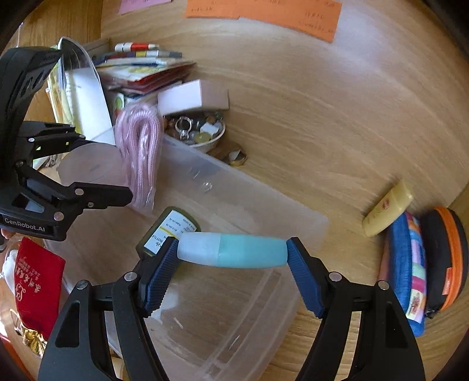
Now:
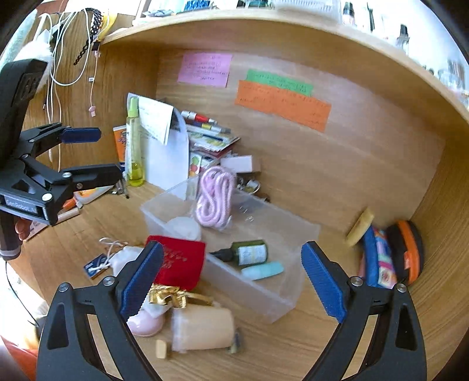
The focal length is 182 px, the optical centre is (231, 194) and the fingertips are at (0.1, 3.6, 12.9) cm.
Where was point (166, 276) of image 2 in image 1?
[20, 314]
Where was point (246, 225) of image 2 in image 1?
[200, 197]
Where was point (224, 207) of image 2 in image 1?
[143, 171]
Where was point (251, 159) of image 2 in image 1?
[200, 86]
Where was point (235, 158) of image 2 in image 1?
[178, 89]
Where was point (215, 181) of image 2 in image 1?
[129, 128]
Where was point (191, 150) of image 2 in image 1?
[108, 88]
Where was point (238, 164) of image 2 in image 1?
[182, 97]
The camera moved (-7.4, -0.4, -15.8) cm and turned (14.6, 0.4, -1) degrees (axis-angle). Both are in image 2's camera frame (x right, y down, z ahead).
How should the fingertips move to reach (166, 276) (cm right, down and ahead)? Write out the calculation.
In image 1: (20, 314)
Lens distortion: too large to triangulate
Depth ~ 16.5 cm
Right of the camera ~ -6.7 cm
Down from the camera ~ 8.4 cm
From the fingertips = (right, down, depth) - fingertips = (-6.7, 8.4, 16.5) - (0.1, 3.6, 12.9) = (-6.8, 4.8, 3.6) cm
Between the fingers? no
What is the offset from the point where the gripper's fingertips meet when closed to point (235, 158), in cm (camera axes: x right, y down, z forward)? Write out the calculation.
In image 1: (178, 89)
Lens distortion: too large to triangulate
Depth ~ 37.0 cm
Right of the camera = (x - centre x) * depth / focal length = (235 - 231) * 37.0 / 182 = 0.8 cm
Down from the camera = (y - centre y) * depth / focal length = (158 - 194) * 37.0 / 182 = -7.3 cm
From the fingertips = (right, down, depth) - fingertips = (0.8, -7.3, 37.0) - (0.1, 3.6, 12.9) = (0.7, -10.9, 24.1) cm
Between the fingers? no
